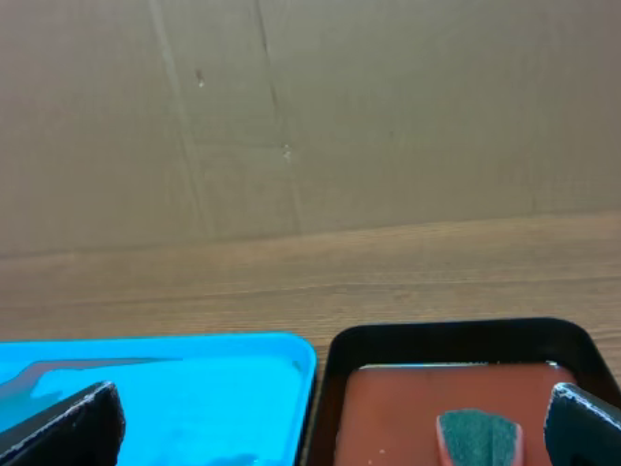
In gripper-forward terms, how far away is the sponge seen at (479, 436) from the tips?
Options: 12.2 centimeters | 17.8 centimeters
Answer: 12.2 centimeters
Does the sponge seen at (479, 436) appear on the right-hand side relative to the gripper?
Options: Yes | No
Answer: Yes
